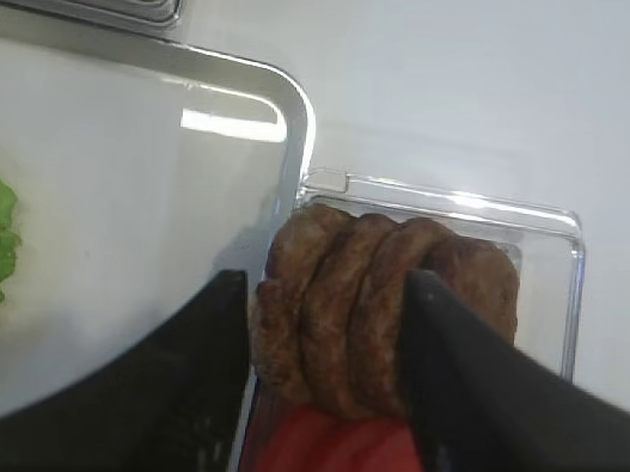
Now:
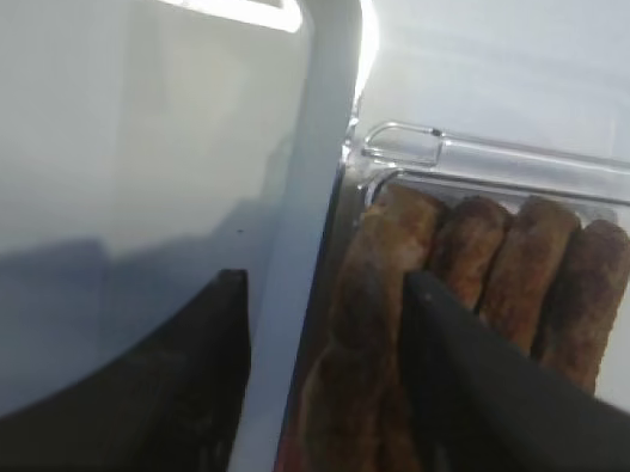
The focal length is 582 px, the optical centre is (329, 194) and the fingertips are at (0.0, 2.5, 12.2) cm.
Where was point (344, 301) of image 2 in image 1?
[271, 252]
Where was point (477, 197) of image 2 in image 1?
[375, 213]
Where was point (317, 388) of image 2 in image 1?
[255, 300]
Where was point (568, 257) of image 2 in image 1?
[434, 249]
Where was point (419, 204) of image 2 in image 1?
[328, 210]
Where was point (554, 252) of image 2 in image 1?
[416, 242]
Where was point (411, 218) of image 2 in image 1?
[320, 215]
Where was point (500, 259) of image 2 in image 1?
[382, 245]
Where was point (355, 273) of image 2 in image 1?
[278, 240]
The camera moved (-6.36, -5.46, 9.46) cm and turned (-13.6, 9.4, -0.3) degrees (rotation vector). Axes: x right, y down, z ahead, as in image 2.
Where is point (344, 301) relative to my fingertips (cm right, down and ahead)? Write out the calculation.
In image 1: (271, 252)
Lens distortion: small
Corrected for the turn = (271, 252) rotated by (13.6, -9.4, 0.3) degrees = (171, 112)
Parallax in y = 112 - 301 = -189 px
Pixels from centre = 112 - 194 = -82 px
Depth = (focal length × move down - pixels from centre × move ahead) / parallax = (582 × (-5.46) - (-82) × 9.46) / (-189) = (-3177.72 - (-775.72)) / (-189) = -2402 / (-189) = 12.7 cm
Right of the camera = (x - centre x) × depth / focal length = (344 - 329) × 12.7 / 582 = 0.3 cm
Down from the camera = (y - centre y) × depth / focal length = (301 - 194) × 12.7 / 582 = 2.3 cm
Offset = (right, down, depth) - fingertips = (0.3, 2.3, 12.7) - (0.0, 2.5, 12.2) = (0.3, -0.2, 0.5) cm
Is that point where the fingertips would close? yes
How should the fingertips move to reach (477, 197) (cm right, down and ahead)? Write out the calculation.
In image 1: (375, 213)
Lens distortion: small
Corrected for the turn = (375, 213) rotated by (13.6, -9.4, 0.3) degrees = (279, 73)
Parallax in x = 279 - 477 = -198 px
Pixels from centre = 279 - 329 = -50 px
Depth = (focal length × move right - pixels from centre × move ahead) / parallax = (582 × (-6.36) - (-50) × 9.46) / (-198) = (-3701.52 - (-473)) / (-198) = -3228.52 / (-198) = 16.3 cm
Right of the camera = (x - centre x) × depth / focal length = (477 - 329) × 16.3 / 582 = 4.1 cm
Down from the camera = (y - centre y) × depth / focal length = (197 - 194) × 16.3 / 582 = 0.1 cm
Offset = (right, down, depth) - fingertips = (4.1, 0.1, 16.3) - (0.0, 2.5, 12.2) = (4.1, -2.4, 4.1) cm
Is that point where the fingertips would close? no
